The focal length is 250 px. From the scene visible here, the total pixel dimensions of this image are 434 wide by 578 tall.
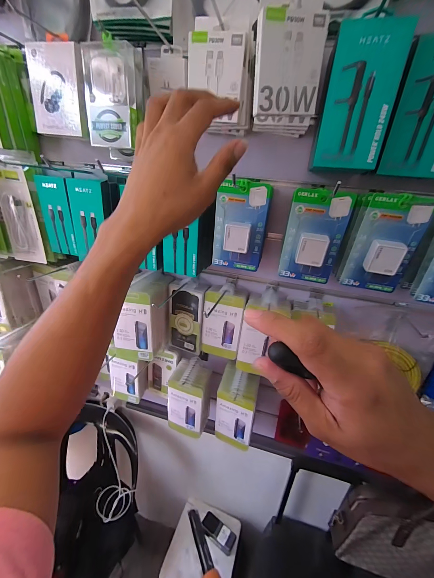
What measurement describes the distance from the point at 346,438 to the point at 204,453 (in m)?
0.960

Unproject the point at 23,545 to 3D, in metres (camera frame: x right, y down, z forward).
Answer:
(-0.133, 0.176, 0.168)

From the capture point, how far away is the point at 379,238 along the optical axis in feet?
1.204

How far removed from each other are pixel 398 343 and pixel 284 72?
0.522m

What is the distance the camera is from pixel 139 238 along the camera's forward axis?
0.226 m

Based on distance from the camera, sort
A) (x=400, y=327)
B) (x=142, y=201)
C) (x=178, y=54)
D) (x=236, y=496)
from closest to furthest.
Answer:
(x=142, y=201), (x=178, y=54), (x=400, y=327), (x=236, y=496)

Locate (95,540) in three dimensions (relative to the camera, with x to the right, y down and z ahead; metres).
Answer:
(-0.382, 0.793, 0.774)

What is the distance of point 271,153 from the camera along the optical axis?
1.491 feet

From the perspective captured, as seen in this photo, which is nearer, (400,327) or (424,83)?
(424,83)

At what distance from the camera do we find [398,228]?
353 mm

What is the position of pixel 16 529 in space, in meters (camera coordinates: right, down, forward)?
(-0.139, 0.167, 0.170)

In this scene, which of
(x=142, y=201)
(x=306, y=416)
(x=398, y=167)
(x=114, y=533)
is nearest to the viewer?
(x=306, y=416)

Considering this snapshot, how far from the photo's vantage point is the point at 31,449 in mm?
220

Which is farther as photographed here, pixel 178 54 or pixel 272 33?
pixel 178 54

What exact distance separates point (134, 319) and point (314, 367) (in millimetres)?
435

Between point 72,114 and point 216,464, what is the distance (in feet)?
3.733

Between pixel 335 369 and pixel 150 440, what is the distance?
41.52 inches

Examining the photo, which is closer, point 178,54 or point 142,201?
point 142,201

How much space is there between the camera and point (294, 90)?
1.028 feet

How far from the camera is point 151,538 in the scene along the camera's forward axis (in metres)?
1.070

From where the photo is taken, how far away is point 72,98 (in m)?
0.413

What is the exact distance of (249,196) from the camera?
15.28 inches

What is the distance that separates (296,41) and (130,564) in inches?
65.81
